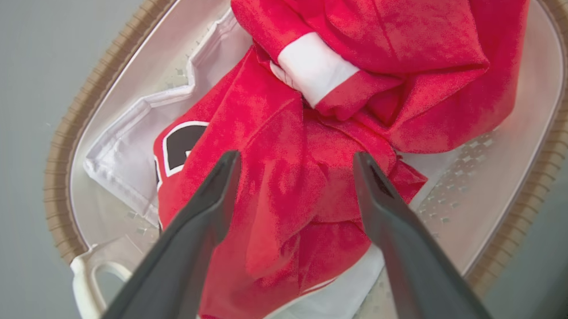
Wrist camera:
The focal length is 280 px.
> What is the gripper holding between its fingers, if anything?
The gripper doesn't appear to be holding anything; its fingers are open above the red fabric.
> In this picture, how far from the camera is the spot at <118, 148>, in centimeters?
17.9 cm
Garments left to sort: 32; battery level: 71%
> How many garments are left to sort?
There are 32 garments left to sort.
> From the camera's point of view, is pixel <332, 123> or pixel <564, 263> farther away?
pixel <564, 263>
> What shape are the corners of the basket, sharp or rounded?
The basket's corners are rounded.
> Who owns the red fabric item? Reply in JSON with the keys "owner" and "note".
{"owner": null, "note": "The photo doesn't show who owns the red fabric item, so I can't tell."}
